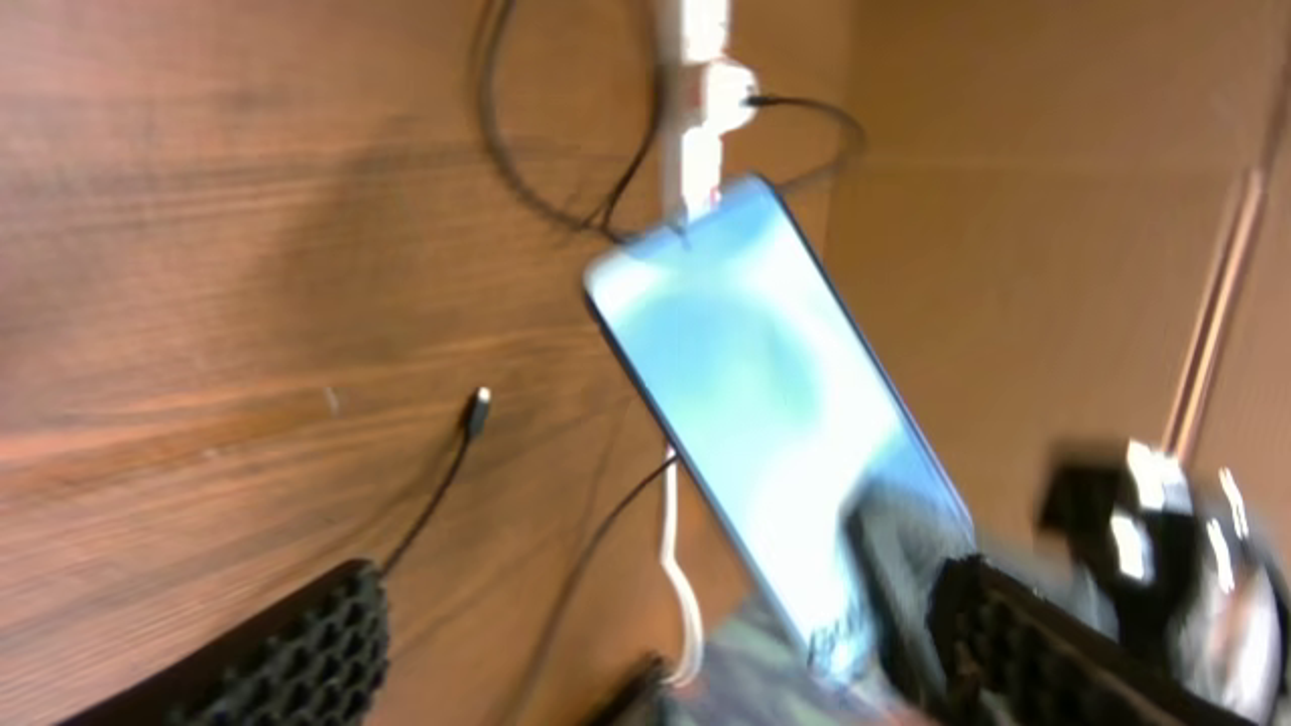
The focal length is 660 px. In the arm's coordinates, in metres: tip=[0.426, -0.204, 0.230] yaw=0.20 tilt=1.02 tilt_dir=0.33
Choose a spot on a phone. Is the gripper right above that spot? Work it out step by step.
Phone: pixel (747, 355)
Spot straight below the gripper: (21, 324)
Offset right in the image ≈ 0.123 m
Offset up in the image ≈ -0.004 m
Image right, in the arm's axes = (cos(yaw), sin(yaw)) = (cos(0.20), sin(0.20)) = (0.980, 0.199)
Image up, in the arm's axes = (-sin(yaw), cos(yaw)) = (-0.199, 0.980)
Move = offset right · image right + offset up · image up = 0.123 · (0.980, 0.199) + (-0.004) · (-0.199, 0.980) = (0.121, 0.021) m
Target = tip + move = (0.426, -0.204) + (0.121, 0.021) = (0.547, -0.183) m
Distance to move = √(0.121² + 0.021²) = 0.123 m
Lined up (within 0.02 m)? 0.123 ≥ 0.02, so no
